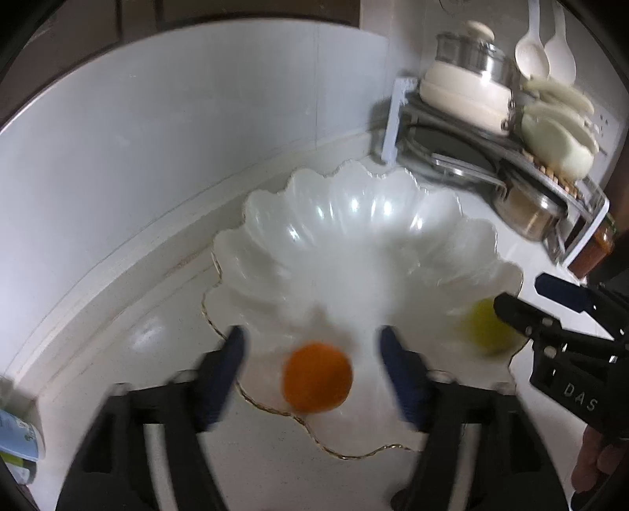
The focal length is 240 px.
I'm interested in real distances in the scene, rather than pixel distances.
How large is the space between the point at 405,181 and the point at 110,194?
12.34 inches

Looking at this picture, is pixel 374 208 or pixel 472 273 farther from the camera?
pixel 374 208

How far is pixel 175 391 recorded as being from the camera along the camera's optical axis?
64mm

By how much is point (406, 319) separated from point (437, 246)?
0.100 m

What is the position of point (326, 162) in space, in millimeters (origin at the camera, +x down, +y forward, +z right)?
(-165, 357, 23)

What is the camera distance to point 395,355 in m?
0.090

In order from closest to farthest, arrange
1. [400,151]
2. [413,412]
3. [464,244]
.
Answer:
[413,412]
[464,244]
[400,151]

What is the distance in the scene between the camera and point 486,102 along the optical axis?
0.706 ft

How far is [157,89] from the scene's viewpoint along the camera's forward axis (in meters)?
0.134

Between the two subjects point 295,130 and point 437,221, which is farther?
point 295,130

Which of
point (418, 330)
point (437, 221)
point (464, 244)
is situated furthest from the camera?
point (437, 221)

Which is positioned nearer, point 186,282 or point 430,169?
point 186,282

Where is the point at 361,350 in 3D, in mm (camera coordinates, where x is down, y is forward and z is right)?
(72, 197, 43)

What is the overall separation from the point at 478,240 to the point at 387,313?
133 millimetres

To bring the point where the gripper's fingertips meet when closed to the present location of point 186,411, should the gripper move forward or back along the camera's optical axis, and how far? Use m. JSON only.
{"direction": "back", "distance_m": 0.074}

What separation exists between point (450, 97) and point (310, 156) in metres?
0.237

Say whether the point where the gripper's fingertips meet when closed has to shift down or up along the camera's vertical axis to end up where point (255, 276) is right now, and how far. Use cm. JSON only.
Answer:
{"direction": "up", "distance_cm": 2.6}

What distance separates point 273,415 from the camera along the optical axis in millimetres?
167

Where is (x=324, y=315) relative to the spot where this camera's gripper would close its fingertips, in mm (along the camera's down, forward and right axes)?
(10, 86, 11)

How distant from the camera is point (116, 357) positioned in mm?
182

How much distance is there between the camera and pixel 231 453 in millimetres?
144

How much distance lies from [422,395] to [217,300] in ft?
0.459

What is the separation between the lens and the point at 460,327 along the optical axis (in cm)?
19.8

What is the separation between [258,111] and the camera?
0.748 ft

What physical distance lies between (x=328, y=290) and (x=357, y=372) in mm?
82

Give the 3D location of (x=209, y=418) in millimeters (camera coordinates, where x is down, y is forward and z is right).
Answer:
(50, 64, -34)

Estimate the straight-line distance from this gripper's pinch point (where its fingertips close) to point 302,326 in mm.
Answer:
80
